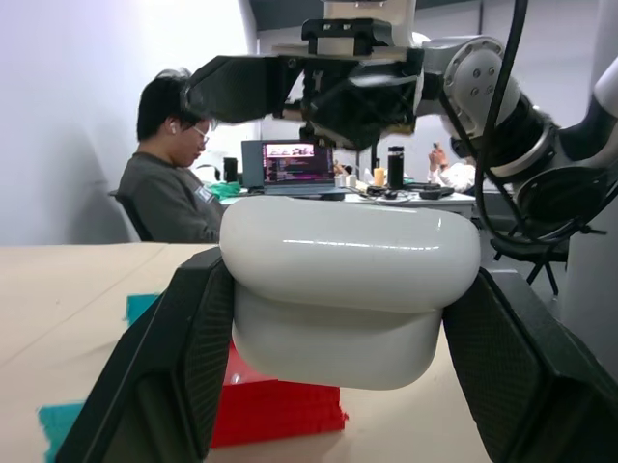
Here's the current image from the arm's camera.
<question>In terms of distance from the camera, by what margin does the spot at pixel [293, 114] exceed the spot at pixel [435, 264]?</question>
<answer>The additional distance from the camera to the spot at pixel [293, 114], beyond the spot at pixel [435, 264], is 0.133 m.</answer>
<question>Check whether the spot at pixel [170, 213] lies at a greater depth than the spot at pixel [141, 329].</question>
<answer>yes</answer>
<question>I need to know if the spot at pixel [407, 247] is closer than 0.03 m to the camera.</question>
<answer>no</answer>
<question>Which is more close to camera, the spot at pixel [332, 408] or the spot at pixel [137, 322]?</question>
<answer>Of the spot at pixel [137, 322] and the spot at pixel [332, 408], the one nearer the lens is the spot at pixel [137, 322].</answer>
